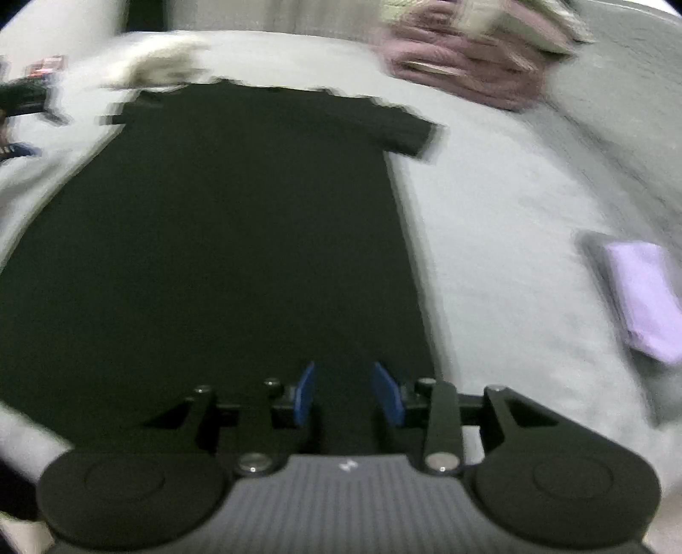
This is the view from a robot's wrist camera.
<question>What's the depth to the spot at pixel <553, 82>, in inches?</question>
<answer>Approx. 28.1 inches</answer>
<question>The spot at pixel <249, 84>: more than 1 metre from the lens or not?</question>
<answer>No</answer>
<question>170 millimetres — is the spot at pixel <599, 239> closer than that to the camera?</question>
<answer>No</answer>
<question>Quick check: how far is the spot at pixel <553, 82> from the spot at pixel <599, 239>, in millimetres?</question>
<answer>Approx. 725 millimetres</answer>
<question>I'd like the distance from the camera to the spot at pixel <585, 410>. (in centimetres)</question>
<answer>Approx. 22.3 centimetres</answer>
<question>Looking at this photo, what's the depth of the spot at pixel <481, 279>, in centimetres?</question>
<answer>Approx. 29.8 centimetres</answer>
